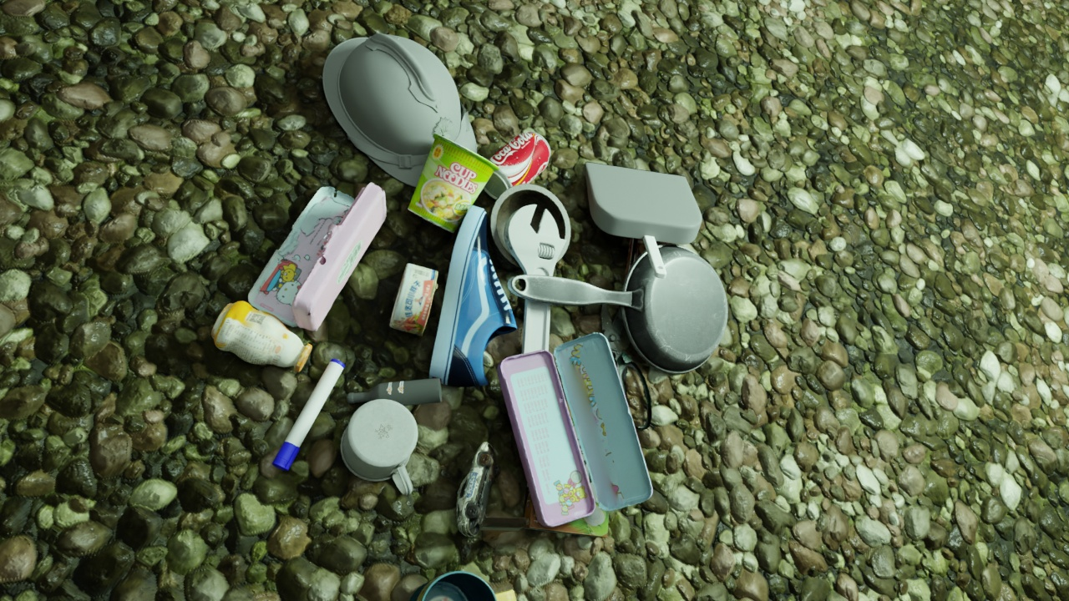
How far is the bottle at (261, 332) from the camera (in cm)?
90.3
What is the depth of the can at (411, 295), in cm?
96.8
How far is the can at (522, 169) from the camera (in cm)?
111.0
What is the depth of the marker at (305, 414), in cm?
90.7
